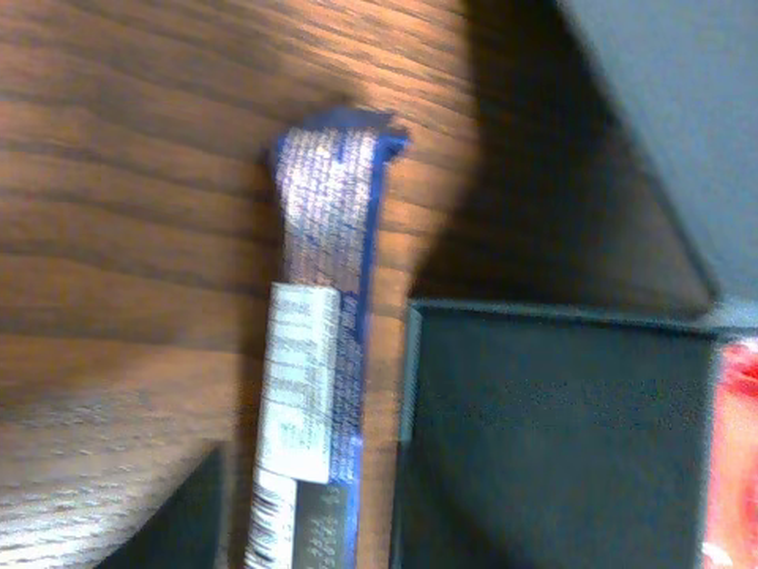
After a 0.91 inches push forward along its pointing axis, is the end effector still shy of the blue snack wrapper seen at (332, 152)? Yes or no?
yes
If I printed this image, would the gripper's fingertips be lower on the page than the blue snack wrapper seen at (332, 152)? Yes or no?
yes
